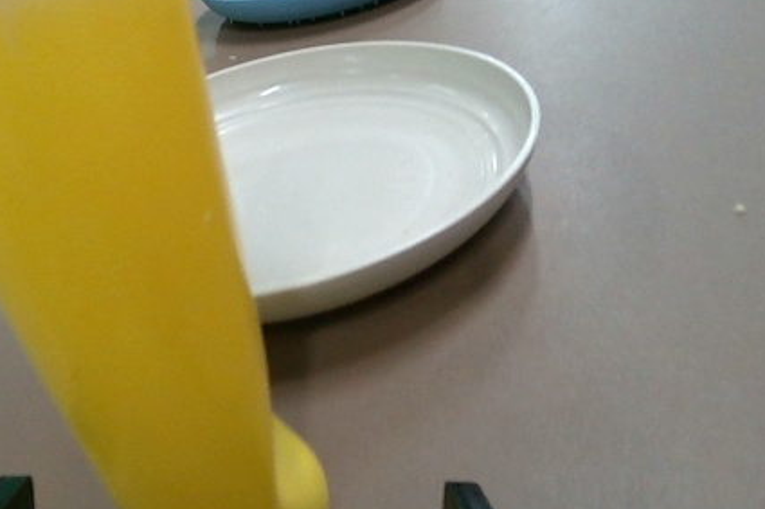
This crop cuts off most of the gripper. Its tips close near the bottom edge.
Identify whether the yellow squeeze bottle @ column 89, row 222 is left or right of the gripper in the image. left
